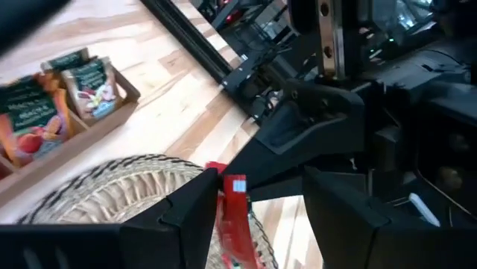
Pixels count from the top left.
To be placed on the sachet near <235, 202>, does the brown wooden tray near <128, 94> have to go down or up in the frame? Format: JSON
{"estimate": "down"}
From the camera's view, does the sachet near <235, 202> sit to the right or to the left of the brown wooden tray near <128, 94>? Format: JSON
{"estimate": "right"}
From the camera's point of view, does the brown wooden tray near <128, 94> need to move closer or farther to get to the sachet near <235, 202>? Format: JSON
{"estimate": "closer"}
